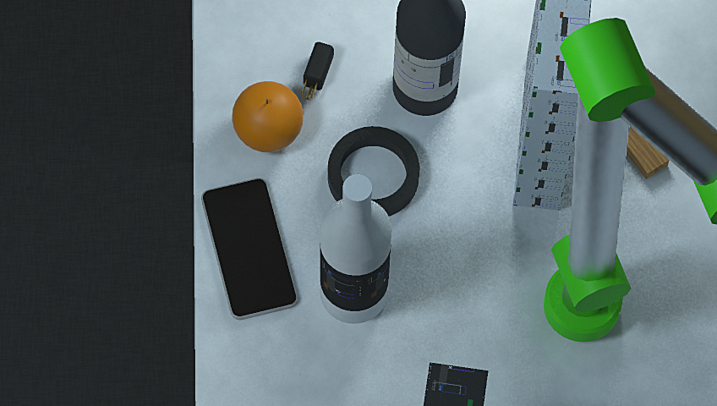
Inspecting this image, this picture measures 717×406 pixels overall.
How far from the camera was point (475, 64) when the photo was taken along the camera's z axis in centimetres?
325.5

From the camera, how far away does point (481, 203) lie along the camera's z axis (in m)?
3.19

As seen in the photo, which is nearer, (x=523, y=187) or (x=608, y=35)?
(x=608, y=35)

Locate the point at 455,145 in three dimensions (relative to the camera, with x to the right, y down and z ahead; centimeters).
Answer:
(11.1, -6.6, 321.5)

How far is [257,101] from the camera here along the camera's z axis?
3152 millimetres

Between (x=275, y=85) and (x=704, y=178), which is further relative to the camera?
(x=275, y=85)

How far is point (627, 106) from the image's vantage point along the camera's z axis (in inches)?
99.92

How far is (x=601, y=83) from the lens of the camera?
2505 millimetres

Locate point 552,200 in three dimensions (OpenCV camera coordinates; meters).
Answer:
(0.219, -0.003, 3.160)

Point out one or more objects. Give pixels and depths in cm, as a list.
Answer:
- plug (317,68): 321.7 cm
- box (548,106): 293.1 cm

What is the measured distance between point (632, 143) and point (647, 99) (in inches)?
26.12

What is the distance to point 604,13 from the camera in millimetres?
3283

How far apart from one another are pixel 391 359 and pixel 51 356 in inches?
40.94

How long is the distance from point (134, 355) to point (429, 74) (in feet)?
3.48

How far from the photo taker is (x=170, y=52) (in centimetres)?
422.5

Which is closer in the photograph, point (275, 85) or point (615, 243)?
point (615, 243)

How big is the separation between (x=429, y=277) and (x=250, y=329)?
210 mm

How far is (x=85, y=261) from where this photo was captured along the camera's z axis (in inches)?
161.15
